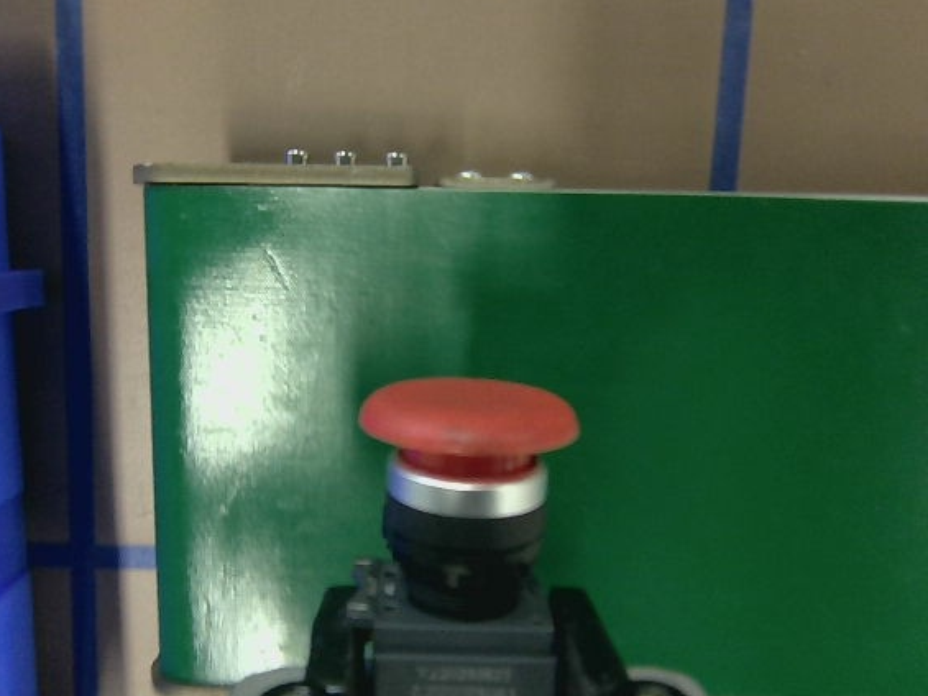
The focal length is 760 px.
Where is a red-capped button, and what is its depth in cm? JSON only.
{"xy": [459, 427], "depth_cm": 12.7}
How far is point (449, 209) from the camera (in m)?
0.21
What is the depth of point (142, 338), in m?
0.29
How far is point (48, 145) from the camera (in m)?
0.28
